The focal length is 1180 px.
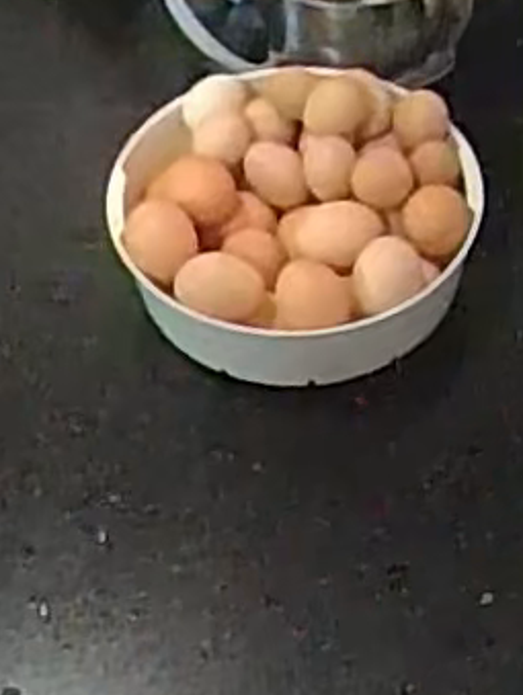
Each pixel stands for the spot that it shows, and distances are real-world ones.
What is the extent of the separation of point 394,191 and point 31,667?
13.56 inches

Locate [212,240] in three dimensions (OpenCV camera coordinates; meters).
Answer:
(-0.028, -0.062, 0.714)

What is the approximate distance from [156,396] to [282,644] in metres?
0.186

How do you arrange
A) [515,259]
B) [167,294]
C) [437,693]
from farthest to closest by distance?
1. [515,259]
2. [167,294]
3. [437,693]

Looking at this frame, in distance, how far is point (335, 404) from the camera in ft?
2.365

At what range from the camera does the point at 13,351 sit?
30.45 inches

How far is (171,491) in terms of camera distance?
695 mm

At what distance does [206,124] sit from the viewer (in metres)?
0.755

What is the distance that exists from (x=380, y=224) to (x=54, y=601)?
28.4cm

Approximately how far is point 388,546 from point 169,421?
0.159m

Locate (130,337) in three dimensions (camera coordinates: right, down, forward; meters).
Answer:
(-0.082, -0.006, 0.759)

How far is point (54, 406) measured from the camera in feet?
2.429

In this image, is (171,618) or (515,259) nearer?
(171,618)

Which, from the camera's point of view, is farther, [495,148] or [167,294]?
[495,148]

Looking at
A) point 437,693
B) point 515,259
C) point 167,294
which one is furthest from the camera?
point 515,259

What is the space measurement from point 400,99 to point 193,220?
0.490 ft

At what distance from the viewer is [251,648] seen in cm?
62.2

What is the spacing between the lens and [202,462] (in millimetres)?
704

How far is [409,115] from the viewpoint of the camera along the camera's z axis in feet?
2.410

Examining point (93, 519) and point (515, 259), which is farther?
point (515, 259)

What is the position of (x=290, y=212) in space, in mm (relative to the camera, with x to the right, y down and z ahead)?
(18, -83, 738)

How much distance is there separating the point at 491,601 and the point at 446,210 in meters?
0.235

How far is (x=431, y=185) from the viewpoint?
2.347 feet
